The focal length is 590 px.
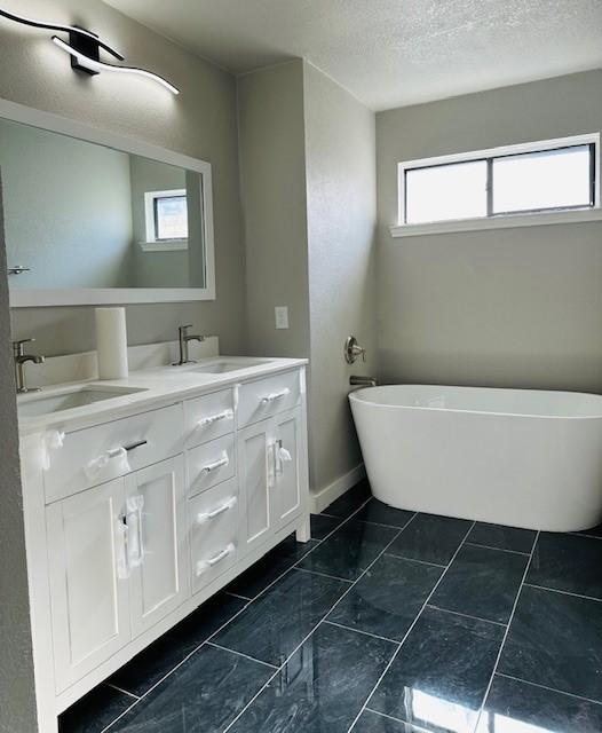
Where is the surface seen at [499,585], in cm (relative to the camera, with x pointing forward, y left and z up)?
(233, -78, -86)

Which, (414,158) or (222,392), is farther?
(414,158)

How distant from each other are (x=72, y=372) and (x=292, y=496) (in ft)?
3.57

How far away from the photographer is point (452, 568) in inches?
98.0

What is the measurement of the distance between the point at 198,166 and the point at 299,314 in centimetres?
87

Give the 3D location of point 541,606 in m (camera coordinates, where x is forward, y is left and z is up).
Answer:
(2.16, -0.88, -0.88)

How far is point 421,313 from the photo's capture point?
3.79 meters

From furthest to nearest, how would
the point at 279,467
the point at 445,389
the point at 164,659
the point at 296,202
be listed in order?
the point at 445,389 > the point at 296,202 > the point at 279,467 > the point at 164,659

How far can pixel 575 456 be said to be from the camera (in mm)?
2713

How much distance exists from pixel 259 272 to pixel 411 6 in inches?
55.2

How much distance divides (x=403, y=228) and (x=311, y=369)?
1.28 metres

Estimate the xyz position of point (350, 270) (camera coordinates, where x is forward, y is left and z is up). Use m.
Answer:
(3.50, -0.29, 0.56)

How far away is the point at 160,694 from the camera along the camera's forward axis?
1735mm

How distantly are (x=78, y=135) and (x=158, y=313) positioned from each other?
2.58ft

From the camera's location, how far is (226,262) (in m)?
3.07

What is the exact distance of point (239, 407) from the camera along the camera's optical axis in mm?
2244

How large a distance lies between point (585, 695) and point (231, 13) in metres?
2.73

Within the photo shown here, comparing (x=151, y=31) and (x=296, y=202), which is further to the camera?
(x=296, y=202)

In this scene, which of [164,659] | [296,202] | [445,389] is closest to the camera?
[164,659]

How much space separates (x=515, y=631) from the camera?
201 centimetres

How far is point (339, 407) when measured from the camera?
338cm

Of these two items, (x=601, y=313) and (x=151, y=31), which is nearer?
(x=151, y=31)

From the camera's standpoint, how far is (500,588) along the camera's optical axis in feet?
7.58
